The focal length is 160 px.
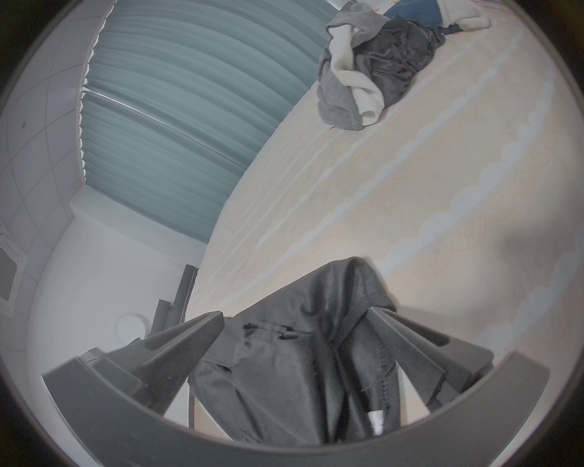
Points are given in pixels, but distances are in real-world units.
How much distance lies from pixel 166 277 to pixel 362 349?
2.73 meters

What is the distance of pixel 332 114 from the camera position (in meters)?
0.22

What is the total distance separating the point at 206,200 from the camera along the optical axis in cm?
188.2

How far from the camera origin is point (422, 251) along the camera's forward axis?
8.5 centimetres

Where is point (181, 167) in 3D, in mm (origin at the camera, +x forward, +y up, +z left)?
(1495, 757, 1263)

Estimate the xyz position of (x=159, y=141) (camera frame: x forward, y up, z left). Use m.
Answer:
(1.220, 0.983, 1.411)

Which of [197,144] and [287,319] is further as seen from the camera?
[197,144]

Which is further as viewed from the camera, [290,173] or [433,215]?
[290,173]

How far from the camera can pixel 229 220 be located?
768 mm

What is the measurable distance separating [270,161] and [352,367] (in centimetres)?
64.0

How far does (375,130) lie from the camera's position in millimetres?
165

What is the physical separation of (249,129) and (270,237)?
1454mm

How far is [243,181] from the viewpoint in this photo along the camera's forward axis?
102.6 cm

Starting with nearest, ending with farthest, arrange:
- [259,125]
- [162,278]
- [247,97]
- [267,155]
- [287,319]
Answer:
[287,319] → [267,155] → [247,97] → [259,125] → [162,278]

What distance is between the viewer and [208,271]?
71.1 cm

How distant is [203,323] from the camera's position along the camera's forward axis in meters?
0.07

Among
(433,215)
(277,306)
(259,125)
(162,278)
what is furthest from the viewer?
(162,278)

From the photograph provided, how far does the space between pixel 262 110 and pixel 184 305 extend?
2548 mm

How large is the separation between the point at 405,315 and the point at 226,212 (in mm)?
1138

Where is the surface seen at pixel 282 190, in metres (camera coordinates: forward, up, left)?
(0.327, 0.091, 0.019)

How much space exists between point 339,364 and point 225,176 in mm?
1897

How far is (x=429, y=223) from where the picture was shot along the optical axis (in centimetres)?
8.6
